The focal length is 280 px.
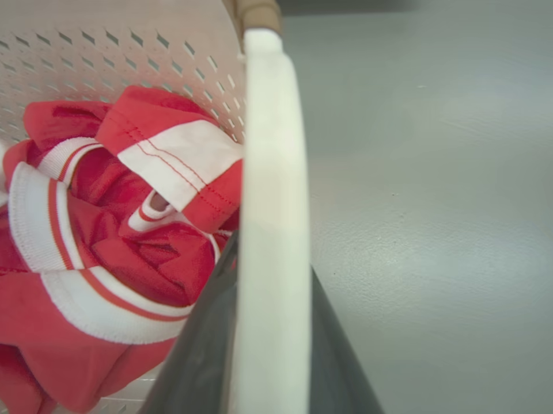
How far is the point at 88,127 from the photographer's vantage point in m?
0.174

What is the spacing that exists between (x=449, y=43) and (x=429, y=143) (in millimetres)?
80

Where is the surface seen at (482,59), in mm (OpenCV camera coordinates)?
(146, -105, 205)

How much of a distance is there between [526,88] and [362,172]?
128 mm

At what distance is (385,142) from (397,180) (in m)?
0.028

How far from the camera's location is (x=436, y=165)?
0.191 meters

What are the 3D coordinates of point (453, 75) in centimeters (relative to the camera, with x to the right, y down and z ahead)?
(12.5, -9.3, 20.5)

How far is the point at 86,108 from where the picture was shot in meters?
0.177

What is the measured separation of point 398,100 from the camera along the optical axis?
205 millimetres

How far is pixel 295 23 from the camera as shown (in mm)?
227

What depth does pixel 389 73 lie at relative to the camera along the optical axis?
8.32 inches

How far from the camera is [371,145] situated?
0.656ft

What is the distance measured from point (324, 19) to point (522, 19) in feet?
0.476

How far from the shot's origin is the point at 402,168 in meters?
0.194

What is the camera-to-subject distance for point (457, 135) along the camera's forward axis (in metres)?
0.194

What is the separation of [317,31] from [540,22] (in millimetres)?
162

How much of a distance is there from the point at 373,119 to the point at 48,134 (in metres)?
0.208

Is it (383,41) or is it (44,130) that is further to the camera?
(383,41)

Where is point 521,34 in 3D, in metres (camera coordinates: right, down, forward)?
(0.177, -0.125, 0.206)
